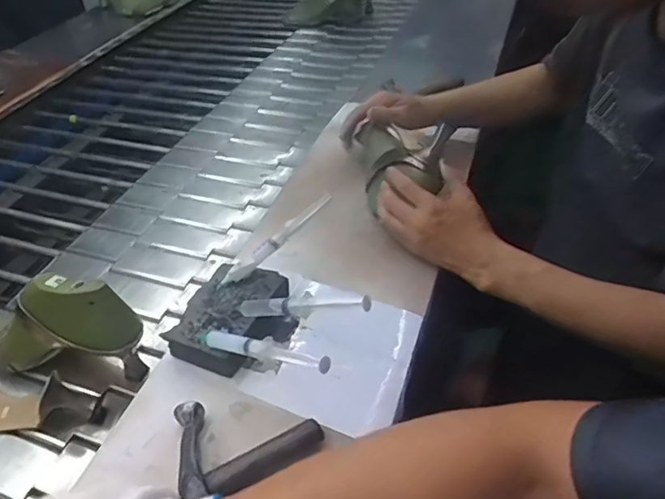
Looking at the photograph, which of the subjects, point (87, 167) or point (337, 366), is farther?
point (87, 167)

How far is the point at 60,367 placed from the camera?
0.66m

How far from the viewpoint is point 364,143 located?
32.46 inches

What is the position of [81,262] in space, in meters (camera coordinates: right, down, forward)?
(-0.366, 0.019, 0.791)

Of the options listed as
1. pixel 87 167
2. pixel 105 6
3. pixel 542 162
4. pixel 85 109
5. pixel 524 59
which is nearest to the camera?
pixel 542 162

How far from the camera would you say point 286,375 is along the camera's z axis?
0.57 m

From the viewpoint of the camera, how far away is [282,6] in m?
1.67

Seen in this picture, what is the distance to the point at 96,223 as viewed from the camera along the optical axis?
0.87 meters

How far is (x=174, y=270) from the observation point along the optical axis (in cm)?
78.8

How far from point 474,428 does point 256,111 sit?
36.87 inches

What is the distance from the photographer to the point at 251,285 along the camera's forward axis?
62.9 cm

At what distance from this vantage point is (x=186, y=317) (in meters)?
0.59

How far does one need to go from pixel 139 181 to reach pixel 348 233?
0.43 meters

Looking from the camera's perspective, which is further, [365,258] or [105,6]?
[105,6]

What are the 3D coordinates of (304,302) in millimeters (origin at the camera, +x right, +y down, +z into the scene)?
(-27, 52, 547)

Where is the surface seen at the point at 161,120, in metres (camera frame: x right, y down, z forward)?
(-0.363, -0.272, 1.158)

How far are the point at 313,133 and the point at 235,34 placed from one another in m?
0.65

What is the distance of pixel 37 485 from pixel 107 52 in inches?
49.05

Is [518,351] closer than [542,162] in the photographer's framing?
No

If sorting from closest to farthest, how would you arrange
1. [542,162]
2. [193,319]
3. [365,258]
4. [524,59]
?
[193,319] < [365,258] < [542,162] < [524,59]

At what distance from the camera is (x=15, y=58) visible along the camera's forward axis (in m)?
1.40

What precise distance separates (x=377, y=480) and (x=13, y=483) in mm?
395

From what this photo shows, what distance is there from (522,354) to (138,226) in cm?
71.7
